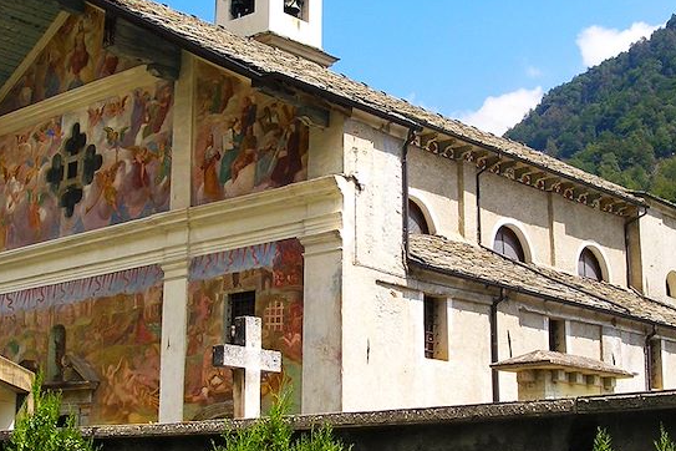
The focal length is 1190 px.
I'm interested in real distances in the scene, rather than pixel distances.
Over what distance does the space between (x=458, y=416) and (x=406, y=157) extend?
11586mm

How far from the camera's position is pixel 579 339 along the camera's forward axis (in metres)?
19.3

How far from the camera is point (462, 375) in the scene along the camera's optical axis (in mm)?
16550

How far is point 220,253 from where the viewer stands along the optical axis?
16.5m

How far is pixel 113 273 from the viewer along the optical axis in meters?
17.9

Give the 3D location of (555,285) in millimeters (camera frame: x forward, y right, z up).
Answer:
(19569, 3557, -987)

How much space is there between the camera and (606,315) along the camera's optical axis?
65.2ft

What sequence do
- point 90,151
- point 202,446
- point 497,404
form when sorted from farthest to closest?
point 90,151 > point 202,446 > point 497,404

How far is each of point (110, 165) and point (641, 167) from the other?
58.4 m

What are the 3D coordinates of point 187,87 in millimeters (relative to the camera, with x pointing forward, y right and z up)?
(17545, -2222, 2029)

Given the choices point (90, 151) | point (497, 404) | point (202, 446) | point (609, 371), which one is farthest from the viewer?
point (90, 151)

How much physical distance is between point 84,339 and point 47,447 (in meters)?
11.6

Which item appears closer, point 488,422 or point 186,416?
point 488,422

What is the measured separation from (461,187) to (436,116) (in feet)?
7.19

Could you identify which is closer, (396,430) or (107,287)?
(396,430)

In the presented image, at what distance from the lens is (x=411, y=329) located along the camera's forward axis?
51.3 feet

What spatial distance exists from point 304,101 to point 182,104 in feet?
10.4

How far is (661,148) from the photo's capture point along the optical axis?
249ft

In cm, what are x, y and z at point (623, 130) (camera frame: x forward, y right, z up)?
(7915, 1877, 627)

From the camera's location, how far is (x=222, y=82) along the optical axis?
17092 millimetres

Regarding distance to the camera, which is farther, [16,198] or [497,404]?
[16,198]

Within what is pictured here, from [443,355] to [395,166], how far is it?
270cm

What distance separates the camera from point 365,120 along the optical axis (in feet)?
50.4
